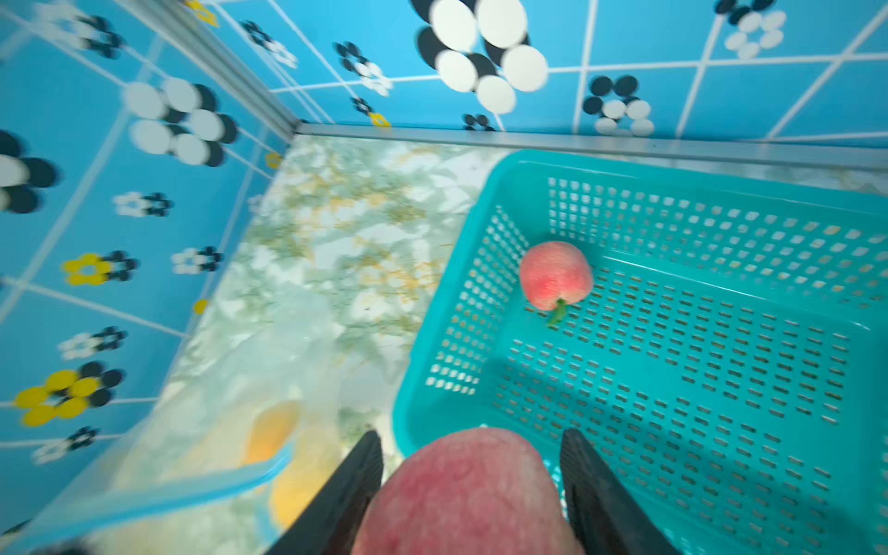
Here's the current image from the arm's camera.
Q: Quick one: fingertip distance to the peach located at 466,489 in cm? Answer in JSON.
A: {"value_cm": 3.3}
